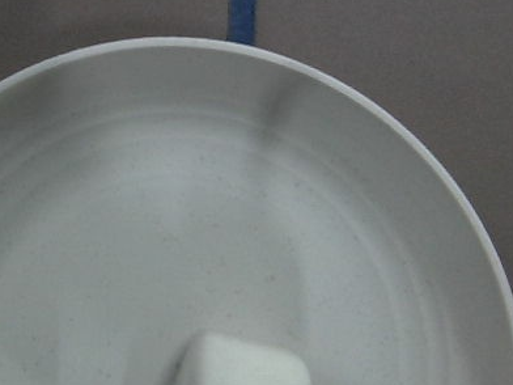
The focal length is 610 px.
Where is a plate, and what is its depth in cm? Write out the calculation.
Position in the image: (139, 194)
Opposite edges: (171, 38), (171, 380)
Apparent span = 380 - 38 = 342 px
Actual span ≈ 10.6 cm
Depth = focal length · actual span / apparent span = 610 · 10.6 / 342 = 18.9 cm
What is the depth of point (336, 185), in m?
0.190
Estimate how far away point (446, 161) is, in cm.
20.2
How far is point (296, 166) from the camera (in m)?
0.192
